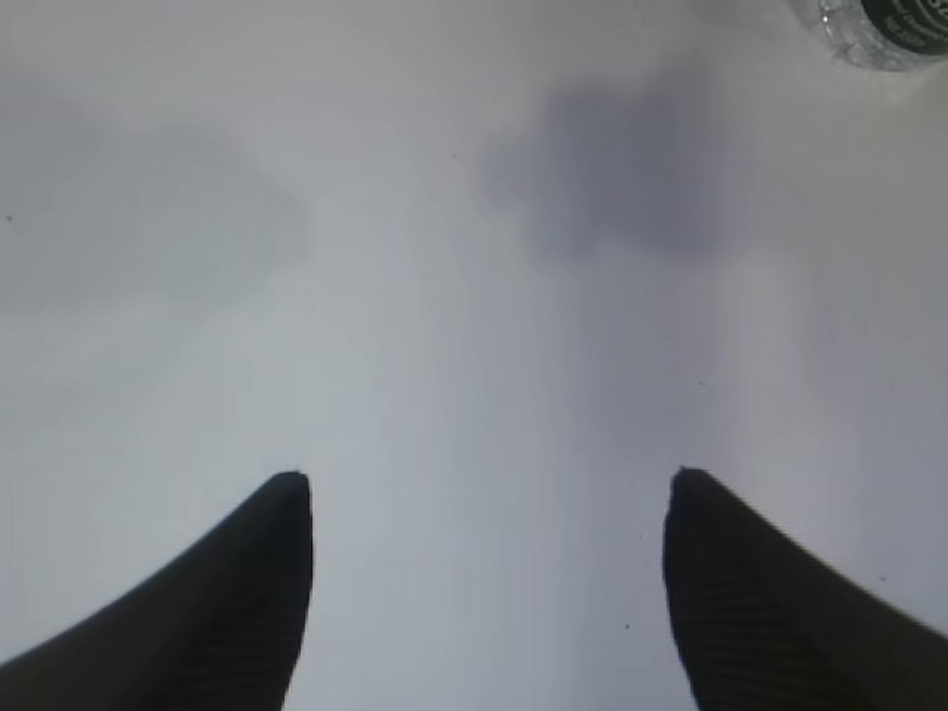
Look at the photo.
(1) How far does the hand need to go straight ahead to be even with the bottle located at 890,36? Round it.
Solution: 18 centimetres
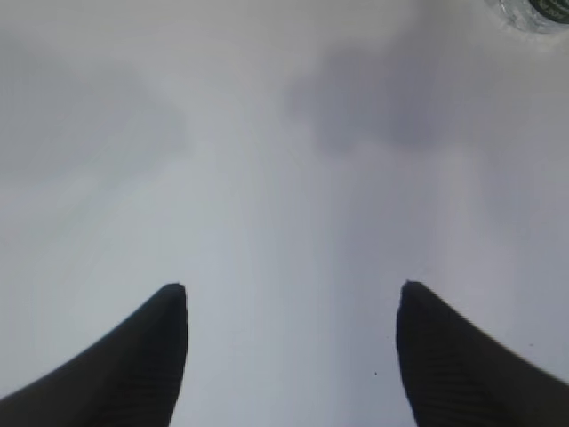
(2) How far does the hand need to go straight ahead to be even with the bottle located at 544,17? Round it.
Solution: 17 centimetres
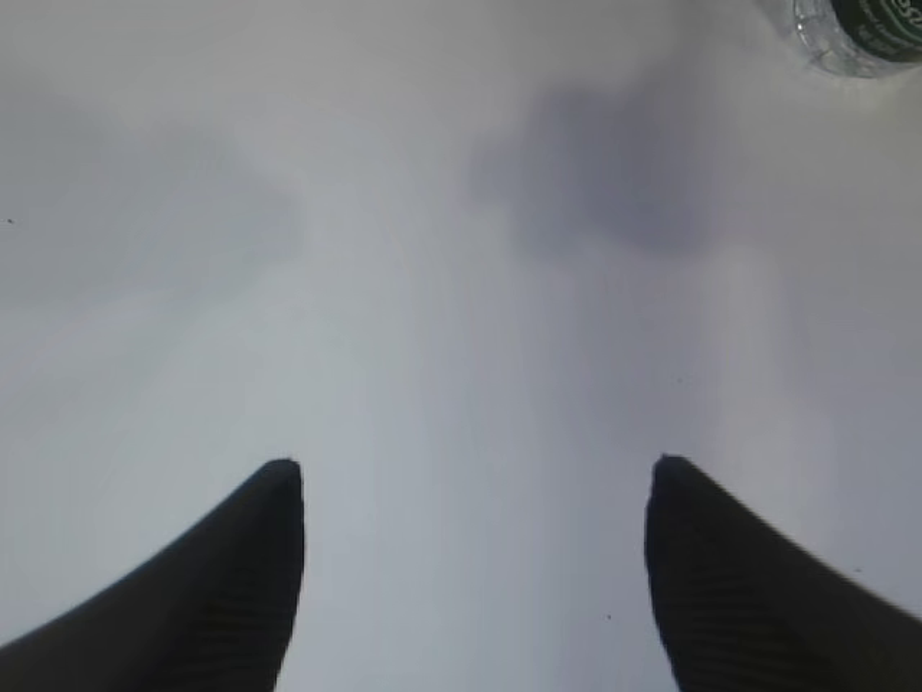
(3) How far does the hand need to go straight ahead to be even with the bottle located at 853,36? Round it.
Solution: 18 centimetres
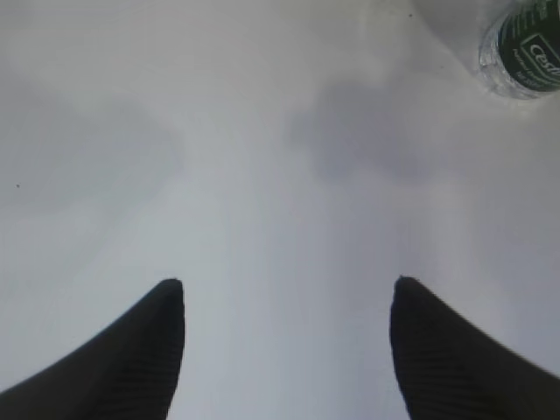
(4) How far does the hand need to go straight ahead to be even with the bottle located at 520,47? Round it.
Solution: 17 centimetres
